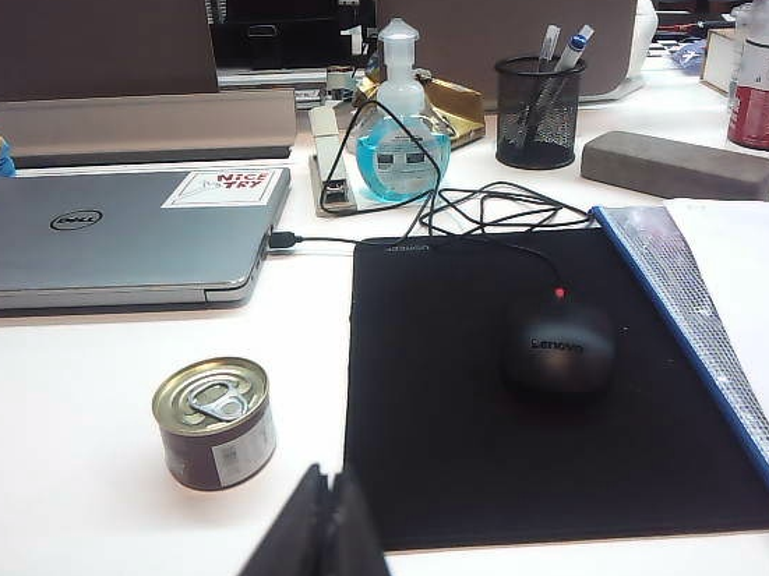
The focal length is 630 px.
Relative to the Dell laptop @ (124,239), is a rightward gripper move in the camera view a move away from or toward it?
away from
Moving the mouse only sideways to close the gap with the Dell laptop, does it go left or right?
left
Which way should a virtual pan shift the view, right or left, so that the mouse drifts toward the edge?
left
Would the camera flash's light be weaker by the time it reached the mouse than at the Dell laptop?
no
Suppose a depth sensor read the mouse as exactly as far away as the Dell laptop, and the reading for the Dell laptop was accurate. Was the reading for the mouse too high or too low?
too high
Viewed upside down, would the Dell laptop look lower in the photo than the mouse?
yes
